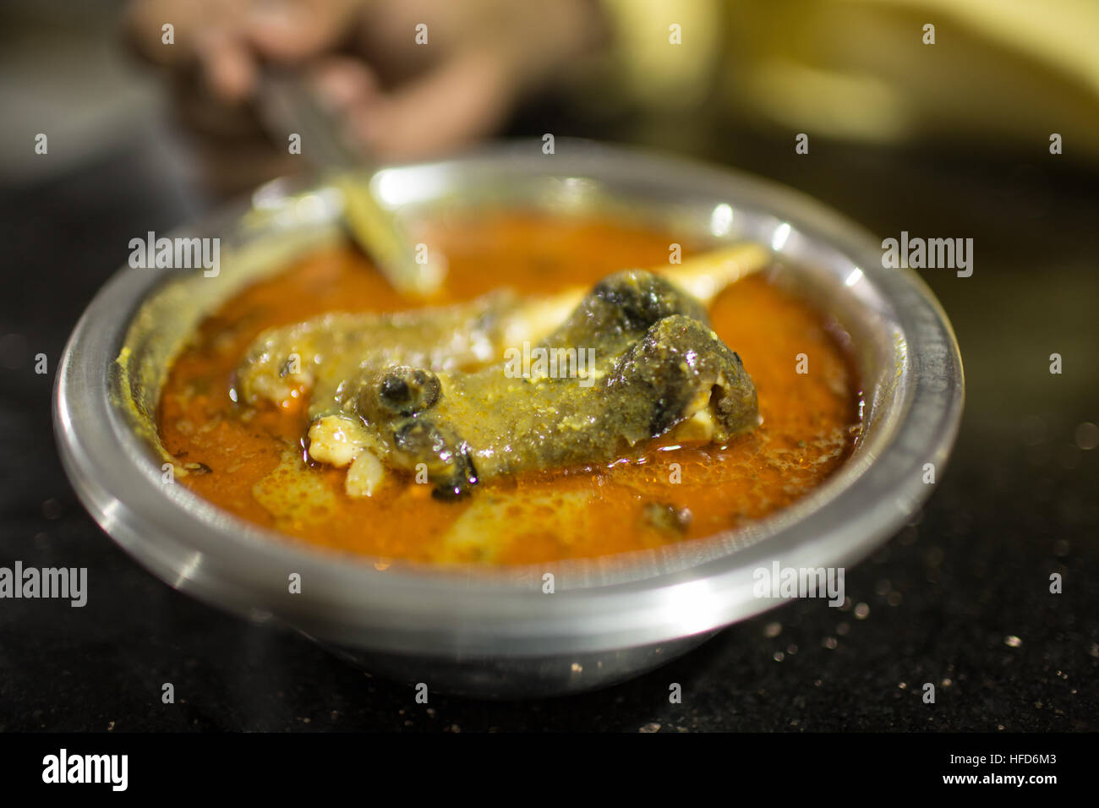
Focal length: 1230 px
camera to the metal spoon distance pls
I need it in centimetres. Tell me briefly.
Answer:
In camera coordinates, the metal spoon has a depth of 31.4cm.
